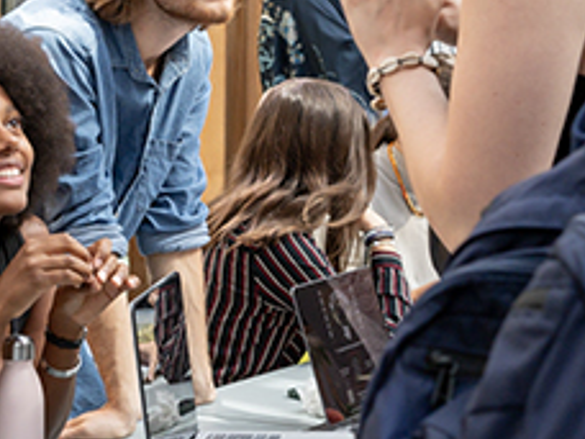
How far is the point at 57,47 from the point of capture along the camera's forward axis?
2759mm

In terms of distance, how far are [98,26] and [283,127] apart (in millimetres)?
604

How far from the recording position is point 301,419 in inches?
104

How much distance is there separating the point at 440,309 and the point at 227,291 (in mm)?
2286

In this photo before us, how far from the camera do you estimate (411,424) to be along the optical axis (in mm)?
955

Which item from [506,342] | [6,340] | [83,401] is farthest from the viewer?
[83,401]

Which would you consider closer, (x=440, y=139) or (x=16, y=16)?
(x=440, y=139)

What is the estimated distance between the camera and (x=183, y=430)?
2243 mm

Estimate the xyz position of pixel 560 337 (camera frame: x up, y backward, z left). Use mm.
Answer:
(-68, -869, -155)

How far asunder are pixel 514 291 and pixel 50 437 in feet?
5.06

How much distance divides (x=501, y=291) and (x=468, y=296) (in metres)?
0.02

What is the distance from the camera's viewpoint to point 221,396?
111 inches

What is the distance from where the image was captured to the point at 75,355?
2.34 m

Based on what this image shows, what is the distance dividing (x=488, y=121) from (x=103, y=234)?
150 cm

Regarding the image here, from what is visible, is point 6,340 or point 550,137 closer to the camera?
point 550,137

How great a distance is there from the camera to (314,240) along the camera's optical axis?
10.8 feet

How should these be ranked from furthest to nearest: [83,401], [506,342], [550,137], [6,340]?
[83,401], [6,340], [550,137], [506,342]

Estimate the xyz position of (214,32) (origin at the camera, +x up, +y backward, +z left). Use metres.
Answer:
(0.75, -5.78, 0.31)

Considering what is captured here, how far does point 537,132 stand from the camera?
1.32 meters

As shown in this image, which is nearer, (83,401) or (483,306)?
(483,306)

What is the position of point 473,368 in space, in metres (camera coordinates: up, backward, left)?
(-0.10, -0.96, -0.12)

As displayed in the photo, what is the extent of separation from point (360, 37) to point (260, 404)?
54.0 inches

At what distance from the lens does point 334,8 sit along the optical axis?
4.72 meters
